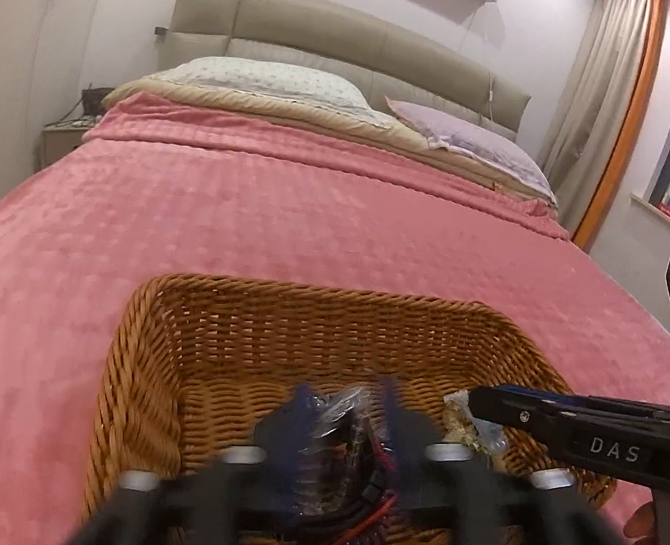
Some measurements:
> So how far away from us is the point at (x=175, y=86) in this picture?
Approximately 799 millimetres.
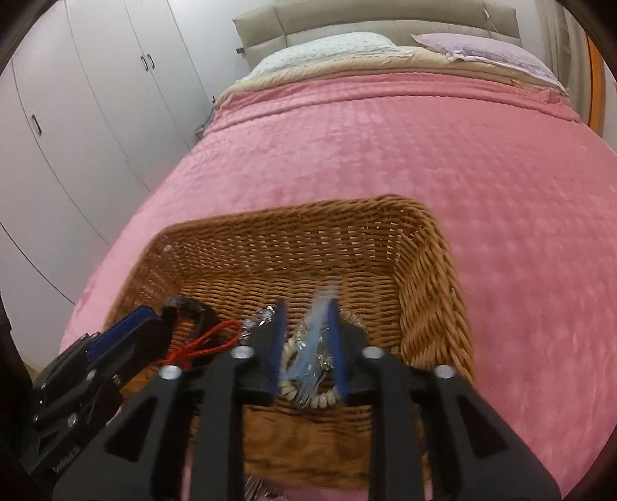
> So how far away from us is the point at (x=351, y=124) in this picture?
Approximately 462 millimetres.
